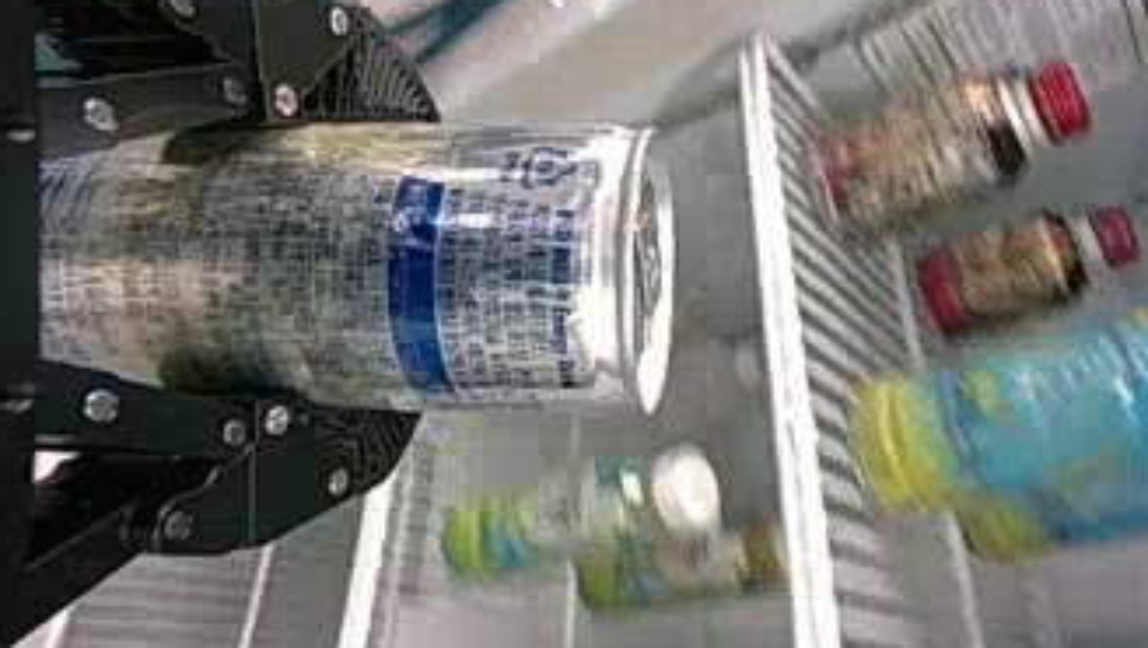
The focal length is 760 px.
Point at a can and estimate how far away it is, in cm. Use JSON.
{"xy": [372, 267], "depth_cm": 12.0}
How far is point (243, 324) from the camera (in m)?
0.124
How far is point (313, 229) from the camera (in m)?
0.123
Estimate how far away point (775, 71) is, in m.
0.426
